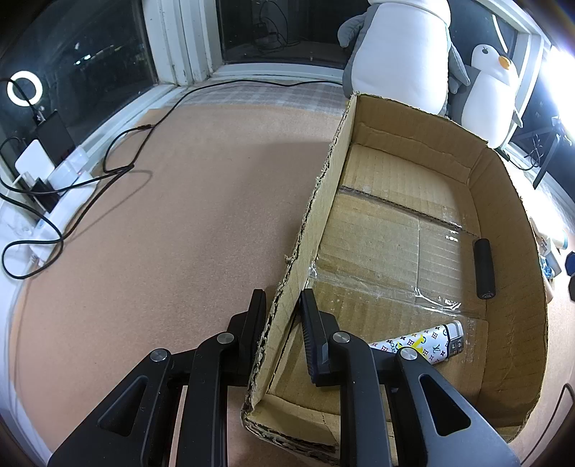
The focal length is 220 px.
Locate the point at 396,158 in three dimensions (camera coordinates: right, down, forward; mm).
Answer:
(123, -88, 205)

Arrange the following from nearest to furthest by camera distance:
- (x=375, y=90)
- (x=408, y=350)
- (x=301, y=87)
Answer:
(x=408, y=350), (x=375, y=90), (x=301, y=87)

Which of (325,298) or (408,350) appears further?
(325,298)

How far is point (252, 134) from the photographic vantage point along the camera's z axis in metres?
0.234

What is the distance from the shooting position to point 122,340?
0.116m

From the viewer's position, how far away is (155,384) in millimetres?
51

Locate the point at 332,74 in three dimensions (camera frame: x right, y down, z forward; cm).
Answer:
(9.8, -32.4, 34.0)

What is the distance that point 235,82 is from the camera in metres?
0.356

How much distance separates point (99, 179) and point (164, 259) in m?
0.173

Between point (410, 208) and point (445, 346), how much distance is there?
0.117 meters

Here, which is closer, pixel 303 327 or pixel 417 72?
pixel 303 327

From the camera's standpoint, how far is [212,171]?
20.1cm

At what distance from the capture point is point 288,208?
6.87 inches

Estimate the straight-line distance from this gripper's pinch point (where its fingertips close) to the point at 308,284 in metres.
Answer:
0.018

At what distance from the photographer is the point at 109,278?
0.141 meters

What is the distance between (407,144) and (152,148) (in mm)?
308

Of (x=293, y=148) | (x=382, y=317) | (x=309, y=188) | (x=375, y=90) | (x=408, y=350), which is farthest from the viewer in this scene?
(x=375, y=90)

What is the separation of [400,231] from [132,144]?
13.83 inches

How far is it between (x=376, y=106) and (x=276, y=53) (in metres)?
0.332

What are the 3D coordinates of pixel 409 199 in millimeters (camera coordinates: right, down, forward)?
(113, -36, 173)

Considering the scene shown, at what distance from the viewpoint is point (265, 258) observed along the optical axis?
151 millimetres

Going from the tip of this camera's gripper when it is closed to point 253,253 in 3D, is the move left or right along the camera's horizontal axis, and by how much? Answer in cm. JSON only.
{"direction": "left", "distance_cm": 2.1}

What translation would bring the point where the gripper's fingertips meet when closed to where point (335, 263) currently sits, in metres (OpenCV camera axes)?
(0.035, -0.018, 0.014)

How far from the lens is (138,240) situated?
0.160m

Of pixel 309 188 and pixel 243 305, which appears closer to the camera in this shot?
pixel 243 305

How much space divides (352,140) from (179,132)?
22.0 cm

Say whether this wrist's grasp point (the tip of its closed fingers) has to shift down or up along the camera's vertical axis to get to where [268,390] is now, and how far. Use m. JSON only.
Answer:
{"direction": "down", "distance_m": 0.050}
